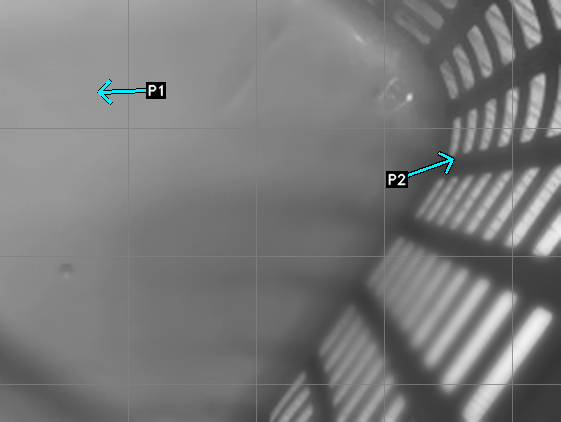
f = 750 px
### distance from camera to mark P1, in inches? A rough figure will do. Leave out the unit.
14

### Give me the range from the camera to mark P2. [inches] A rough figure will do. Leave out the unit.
13

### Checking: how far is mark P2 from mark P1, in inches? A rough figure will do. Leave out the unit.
6

